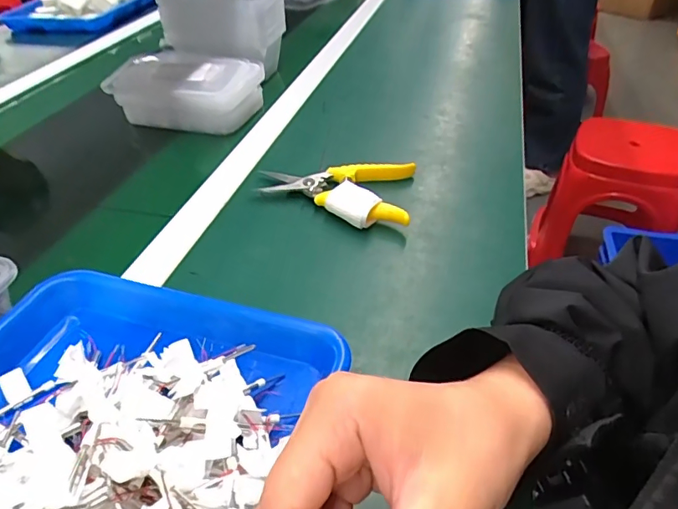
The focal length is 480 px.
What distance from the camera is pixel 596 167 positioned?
110.1cm

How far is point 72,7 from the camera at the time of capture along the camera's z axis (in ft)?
3.196

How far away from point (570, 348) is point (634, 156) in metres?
1.124

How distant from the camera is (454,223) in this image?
467 millimetres

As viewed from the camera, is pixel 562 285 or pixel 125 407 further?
pixel 562 285

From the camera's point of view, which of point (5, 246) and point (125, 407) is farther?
point (5, 246)

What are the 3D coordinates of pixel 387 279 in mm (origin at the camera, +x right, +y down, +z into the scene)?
(42, 21, 412)

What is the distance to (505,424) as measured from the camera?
0.184 metres

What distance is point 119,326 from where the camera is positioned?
0.373 m

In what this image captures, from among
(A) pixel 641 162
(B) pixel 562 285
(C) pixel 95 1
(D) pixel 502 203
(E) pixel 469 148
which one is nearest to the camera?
(B) pixel 562 285

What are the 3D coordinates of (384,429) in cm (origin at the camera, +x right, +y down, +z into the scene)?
(1.6, 6.0, 16.4)

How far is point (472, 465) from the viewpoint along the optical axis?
165 mm

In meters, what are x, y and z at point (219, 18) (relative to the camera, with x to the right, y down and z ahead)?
(-0.171, -0.338, 0.689)

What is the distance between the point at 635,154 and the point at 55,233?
1452 mm

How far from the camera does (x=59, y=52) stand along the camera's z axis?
1011 mm

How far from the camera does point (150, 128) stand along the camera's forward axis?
0.662 m

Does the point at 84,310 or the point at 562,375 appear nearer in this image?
the point at 562,375

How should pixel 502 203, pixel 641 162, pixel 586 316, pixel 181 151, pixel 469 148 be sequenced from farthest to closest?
pixel 641 162
pixel 181 151
pixel 469 148
pixel 502 203
pixel 586 316

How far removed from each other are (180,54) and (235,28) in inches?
3.88

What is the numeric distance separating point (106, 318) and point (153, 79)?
0.353m

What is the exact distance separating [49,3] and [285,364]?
3.650 ft

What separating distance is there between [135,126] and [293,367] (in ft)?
1.590

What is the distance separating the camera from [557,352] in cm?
22.9
